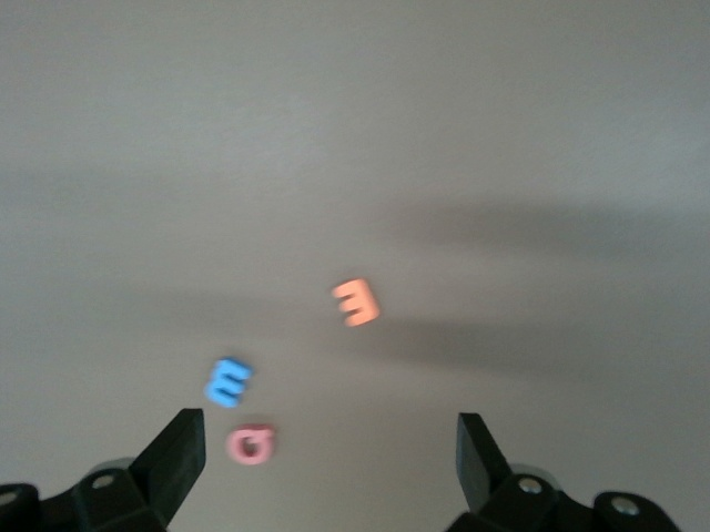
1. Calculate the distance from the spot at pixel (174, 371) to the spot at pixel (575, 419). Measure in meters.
0.312 meters or so.
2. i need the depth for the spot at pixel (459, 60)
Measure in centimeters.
It's about 27.8 centimeters away.
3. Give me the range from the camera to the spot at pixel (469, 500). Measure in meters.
It's roughly 0.131 meters from the lens.
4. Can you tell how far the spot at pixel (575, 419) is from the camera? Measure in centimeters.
32.0 centimeters or so.
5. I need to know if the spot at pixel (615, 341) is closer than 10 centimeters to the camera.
No
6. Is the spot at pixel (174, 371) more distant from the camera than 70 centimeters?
No
